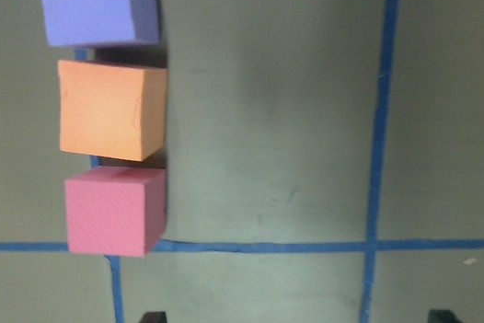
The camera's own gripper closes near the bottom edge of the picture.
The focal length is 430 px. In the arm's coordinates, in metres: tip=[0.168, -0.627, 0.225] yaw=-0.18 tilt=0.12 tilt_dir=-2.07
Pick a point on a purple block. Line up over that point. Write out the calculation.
Purple block: pixel (81, 20)
Going straight down, the gripper lands at: (294, 178)
Offset right in the image ≈ -0.136 m
Offset up in the image ≈ 0.121 m
Image right, in the arm's axes = (cos(yaw), sin(yaw)) = (cos(-0.18), sin(-0.18)) = (0.984, -0.179)
Image up, in the arm's axes = (-sin(yaw), cos(yaw)) = (0.179, 0.984)
Move = offset right × image right + offset up × image up = -0.136 × (0.984, -0.179) + 0.121 × (0.179, 0.984) = (-0.112, 0.143) m
Goal = tip + move = (0.168, -0.627) + (-0.112, 0.143) = (0.056, -0.484) m
Length of the move = √((-0.112)² + 0.143²) = 0.182 m
Lined up before the move (within 0.02 m)? 0.182 ≥ 0.02, so no
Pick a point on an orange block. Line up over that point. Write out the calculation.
Orange block: pixel (112, 104)
Going straight down, the gripper lands at: (294, 178)
Offset right in the image ≈ -0.126 m
Offset up in the image ≈ 0.068 m
Image right, in the arm's axes = (cos(yaw), sin(yaw)) = (cos(-0.18), sin(-0.18)) = (0.984, -0.179)
Image up, in the arm's axes = (-sin(yaw), cos(yaw)) = (0.179, 0.984)
Move = offset right × image right + offset up × image up = -0.126 × (0.984, -0.179) + 0.068 × (0.179, 0.984) = (-0.112, 0.089) m
Goal = tip + move = (0.168, -0.627) + (-0.112, 0.089) = (0.056, -0.538) m
Length of the move = √((-0.112)² + 0.089²) = 0.143 m
Lined up before the move (within 0.02 m)? 0.143 ≥ 0.02, so no
